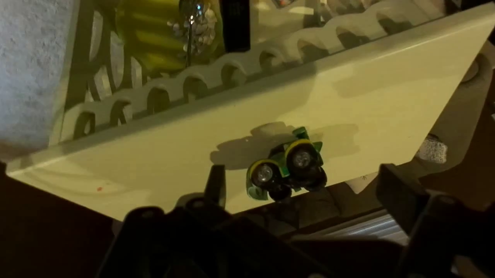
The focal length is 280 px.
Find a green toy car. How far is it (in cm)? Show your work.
Location: (280, 174)
Edges: (246, 177), (320, 155)
Apparent size = √((320 - 246)² + (177 - 155)²) = 77 px
Real size ≈ 7.3 cm
Distance = focal length · real size / apparent size = 280 · 7.3 / 77 = 26.5 cm
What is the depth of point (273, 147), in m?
0.296
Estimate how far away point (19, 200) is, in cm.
183.0
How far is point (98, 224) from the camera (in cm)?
187.1
